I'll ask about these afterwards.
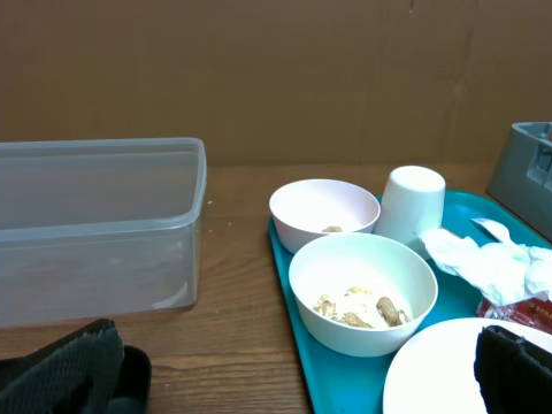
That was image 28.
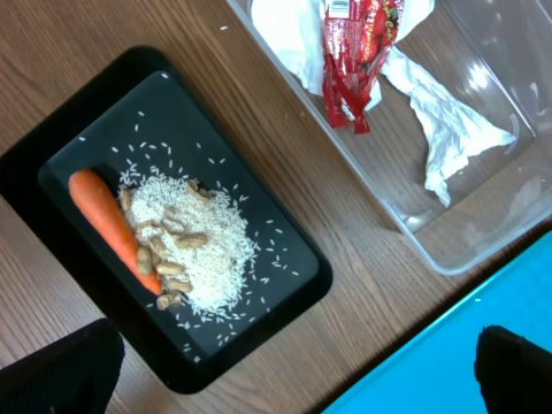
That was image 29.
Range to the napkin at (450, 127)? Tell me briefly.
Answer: About 32.4 centimetres.
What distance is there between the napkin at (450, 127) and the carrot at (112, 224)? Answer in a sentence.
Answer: They're about 32.0 centimetres apart.
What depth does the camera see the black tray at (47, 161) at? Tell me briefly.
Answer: 37.0 centimetres, roughly.
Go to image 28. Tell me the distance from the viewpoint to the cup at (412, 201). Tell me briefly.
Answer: Depth: 36.6 centimetres.
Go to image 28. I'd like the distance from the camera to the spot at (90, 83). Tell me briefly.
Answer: 54.8 centimetres.
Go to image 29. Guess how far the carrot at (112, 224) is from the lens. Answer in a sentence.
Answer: Its depth is about 35.4 centimetres.
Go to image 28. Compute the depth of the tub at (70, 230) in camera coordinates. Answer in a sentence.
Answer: The tub at (70, 230) sits about 27.4 centimetres away.
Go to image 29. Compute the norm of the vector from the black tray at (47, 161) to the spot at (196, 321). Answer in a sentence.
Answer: They're about 21.0 centimetres apart.
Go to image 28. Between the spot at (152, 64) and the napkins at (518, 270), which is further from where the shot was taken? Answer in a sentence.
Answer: I think the spot at (152, 64).
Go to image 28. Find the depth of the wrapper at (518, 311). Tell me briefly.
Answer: 29.0 centimetres from the camera.
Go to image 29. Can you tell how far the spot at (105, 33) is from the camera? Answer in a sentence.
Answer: It's about 35.7 centimetres away.
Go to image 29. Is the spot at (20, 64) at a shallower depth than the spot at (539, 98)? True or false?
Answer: False.
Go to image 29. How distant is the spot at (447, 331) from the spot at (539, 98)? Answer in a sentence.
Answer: They're about 23.5 centimetres apart.
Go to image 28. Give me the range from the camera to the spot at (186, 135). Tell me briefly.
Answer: Looks like 59.1 centimetres.
